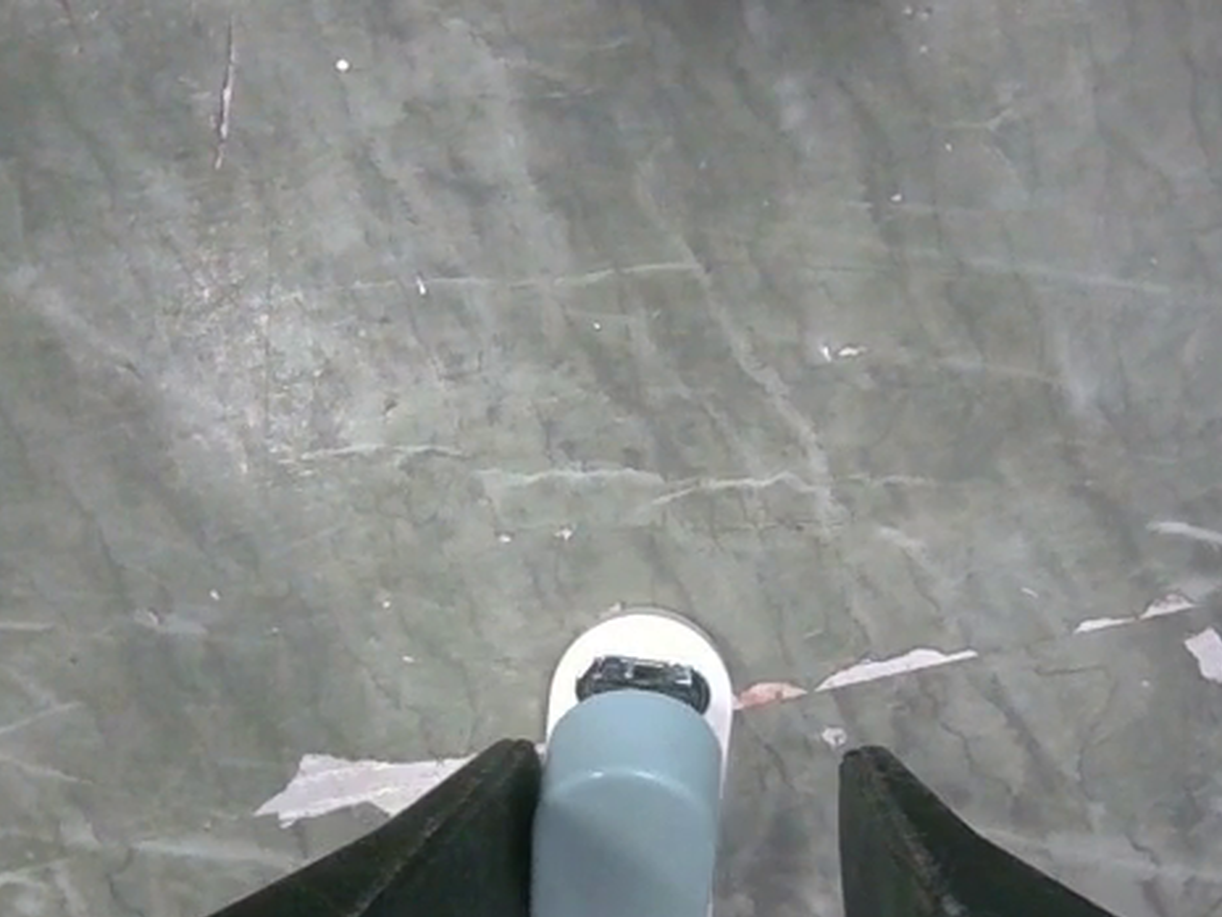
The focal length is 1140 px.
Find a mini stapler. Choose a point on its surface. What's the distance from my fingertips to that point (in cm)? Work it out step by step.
Where the fingertips would meet: pixel (688, 768), depth ≈ 14.9 cm
Mini stapler: pixel (624, 871), depth ≈ 13.4 cm
Ahead = object depth − fingertip depth = 13.4 − 14.9 = -1.5 cm
Right of the fingertips ≈ -0.7 cm
Down from the fingertips ≈ 1.0 cm
Total distance = √(ahead² + right² + down²) = √((-1.5)² + (-0.7)² + 1.0²) = 1.9 cm
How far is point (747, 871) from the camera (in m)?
0.184
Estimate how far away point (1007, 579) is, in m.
0.177
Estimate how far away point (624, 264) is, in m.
0.167
